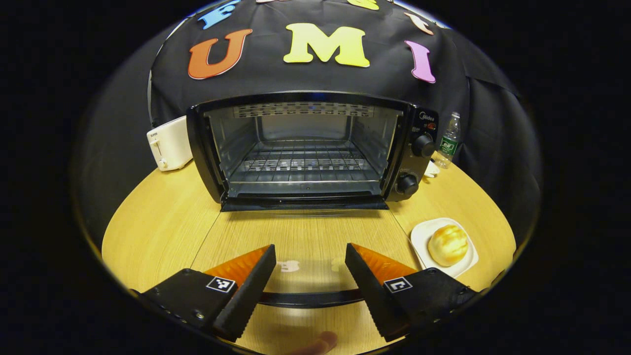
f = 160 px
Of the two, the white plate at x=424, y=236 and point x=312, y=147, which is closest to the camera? the white plate at x=424, y=236
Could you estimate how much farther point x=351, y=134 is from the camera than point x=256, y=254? 27.1 cm
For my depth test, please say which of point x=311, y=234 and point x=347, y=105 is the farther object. point x=311, y=234
